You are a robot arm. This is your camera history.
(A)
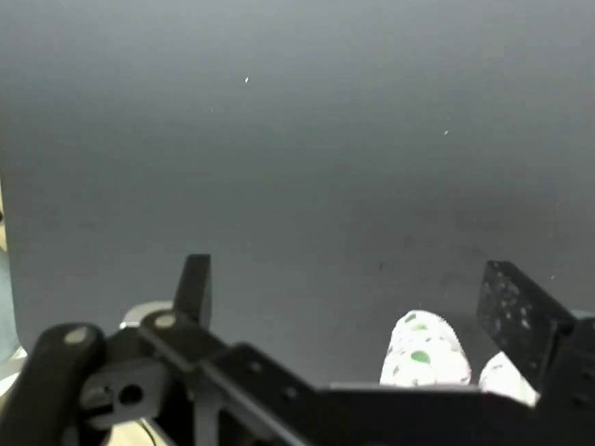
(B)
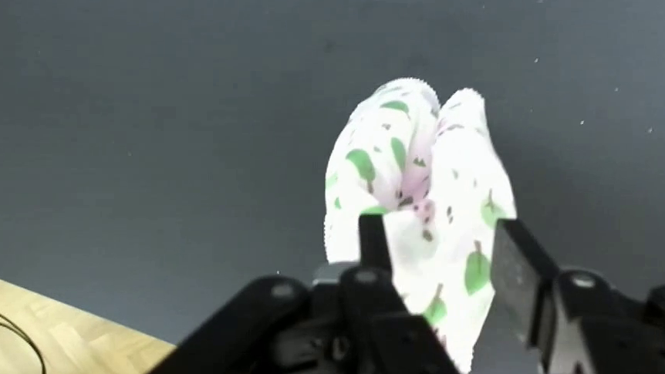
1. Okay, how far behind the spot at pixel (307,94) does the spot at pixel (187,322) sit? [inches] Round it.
5 inches
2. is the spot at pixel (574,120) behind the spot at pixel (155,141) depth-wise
No
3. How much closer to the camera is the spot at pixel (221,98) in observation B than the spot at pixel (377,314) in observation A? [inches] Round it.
3 inches
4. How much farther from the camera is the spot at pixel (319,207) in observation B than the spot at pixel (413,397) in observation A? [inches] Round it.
15 inches
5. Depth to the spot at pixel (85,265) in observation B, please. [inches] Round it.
22 inches
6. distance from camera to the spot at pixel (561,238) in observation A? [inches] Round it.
18 inches
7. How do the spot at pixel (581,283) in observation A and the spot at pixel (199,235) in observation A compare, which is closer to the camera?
The spot at pixel (581,283) in observation A
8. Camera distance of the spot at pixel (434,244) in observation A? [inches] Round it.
19 inches
